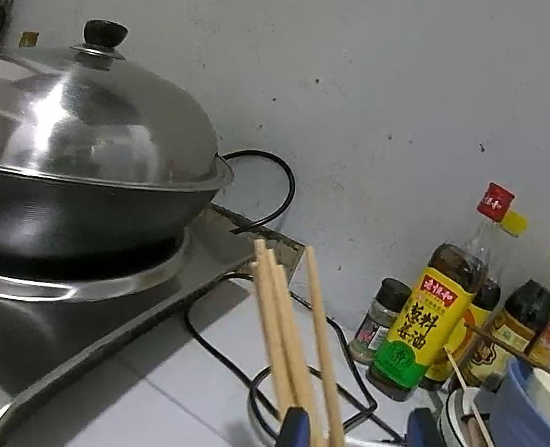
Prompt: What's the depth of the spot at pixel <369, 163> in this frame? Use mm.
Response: roughly 505 mm

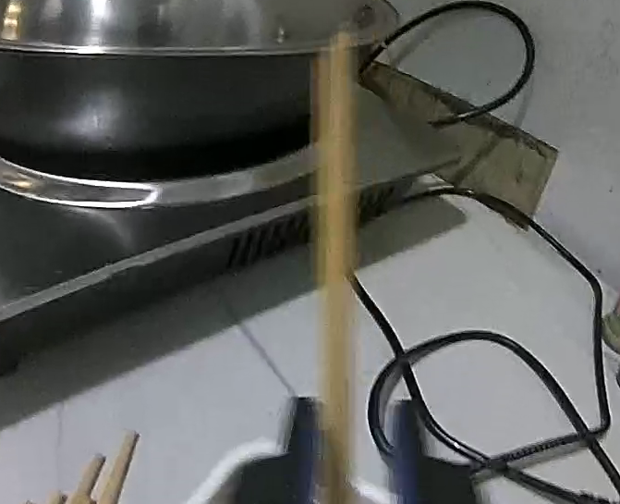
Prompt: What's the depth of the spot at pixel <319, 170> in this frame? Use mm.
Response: roughly 342 mm

